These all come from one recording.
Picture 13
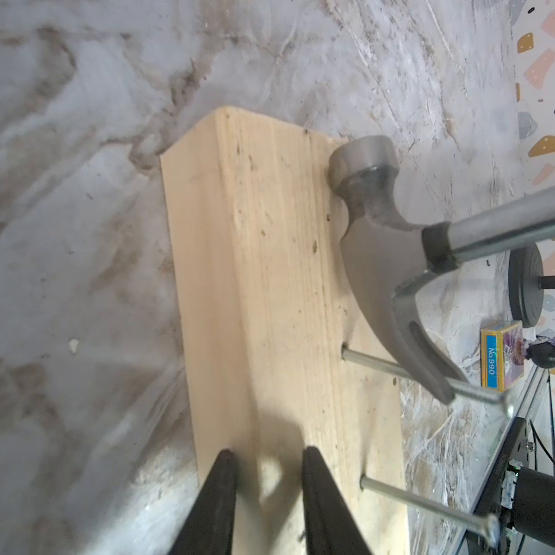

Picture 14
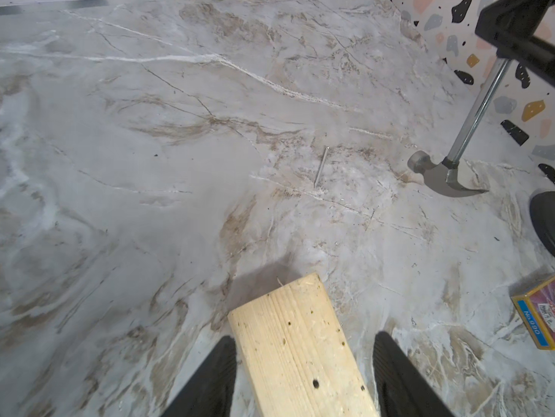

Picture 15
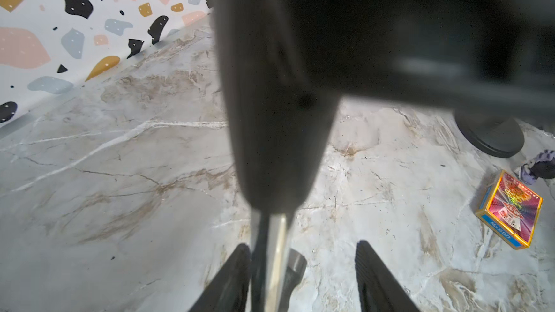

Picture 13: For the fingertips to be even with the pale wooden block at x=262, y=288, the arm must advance sixteen millimetres.
